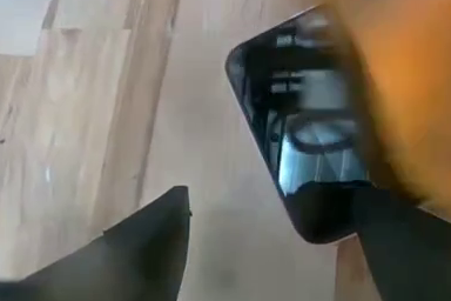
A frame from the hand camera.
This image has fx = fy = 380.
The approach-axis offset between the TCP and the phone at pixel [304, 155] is 0.9 in.
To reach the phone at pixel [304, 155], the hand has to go right.
